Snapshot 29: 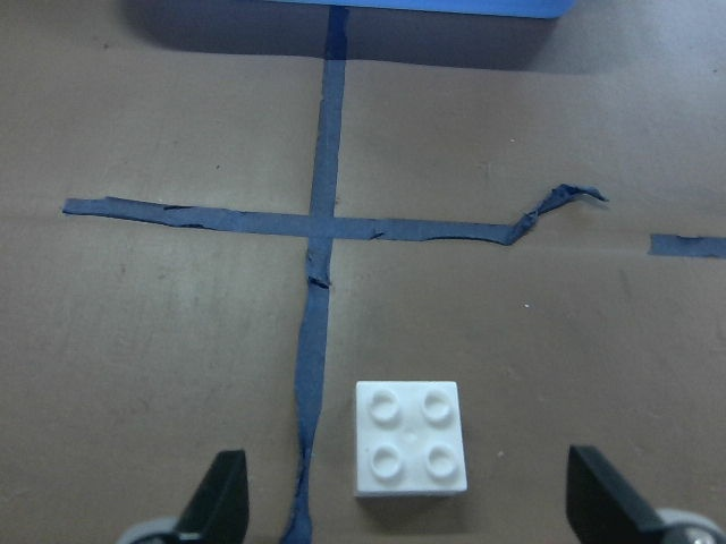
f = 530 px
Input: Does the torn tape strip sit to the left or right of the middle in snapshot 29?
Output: right
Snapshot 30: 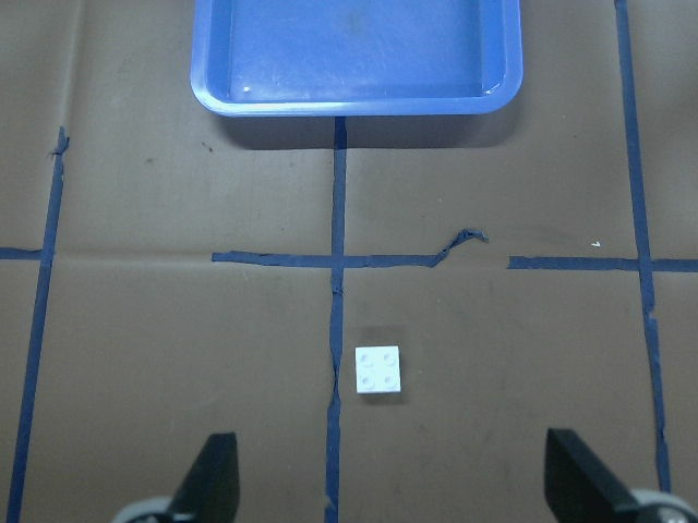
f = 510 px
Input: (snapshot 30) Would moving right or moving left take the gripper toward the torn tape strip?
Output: left
